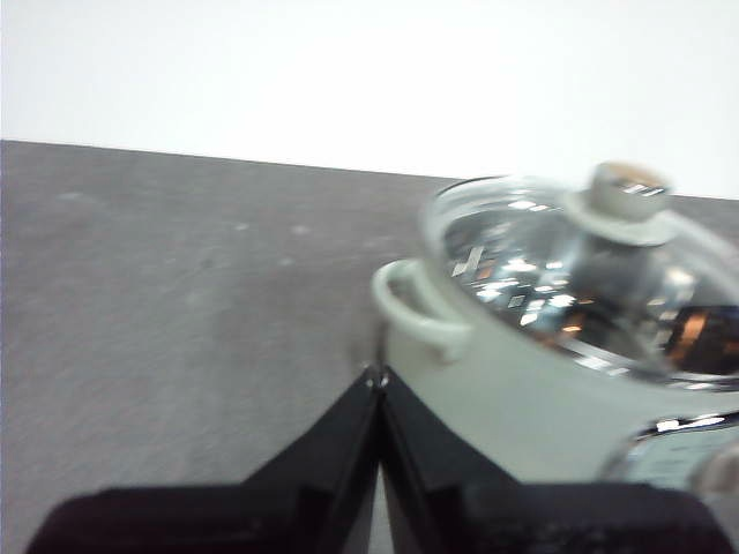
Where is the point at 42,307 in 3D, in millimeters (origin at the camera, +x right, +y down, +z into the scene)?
(-269, 24, 422)

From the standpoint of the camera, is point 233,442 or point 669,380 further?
point 233,442

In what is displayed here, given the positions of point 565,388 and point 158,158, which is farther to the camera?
point 158,158

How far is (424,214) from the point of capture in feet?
1.176

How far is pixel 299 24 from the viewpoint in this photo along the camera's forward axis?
666 millimetres

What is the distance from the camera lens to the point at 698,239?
40.1cm

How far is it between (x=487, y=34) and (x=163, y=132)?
1.500ft

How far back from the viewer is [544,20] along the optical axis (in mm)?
714

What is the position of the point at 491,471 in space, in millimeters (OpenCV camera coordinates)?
(18, 31, 83)

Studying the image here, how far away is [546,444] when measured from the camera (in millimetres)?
277

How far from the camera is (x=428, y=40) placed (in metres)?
0.704

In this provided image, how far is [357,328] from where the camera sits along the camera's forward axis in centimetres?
46.5

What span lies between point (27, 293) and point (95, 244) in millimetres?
90

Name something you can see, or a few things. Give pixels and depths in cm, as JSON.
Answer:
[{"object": "pot", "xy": [495, 392], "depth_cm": 28.2}]

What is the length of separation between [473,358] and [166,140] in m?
0.595

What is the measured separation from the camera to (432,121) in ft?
2.514

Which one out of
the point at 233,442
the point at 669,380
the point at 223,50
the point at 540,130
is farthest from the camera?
the point at 540,130

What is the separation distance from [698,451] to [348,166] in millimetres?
613
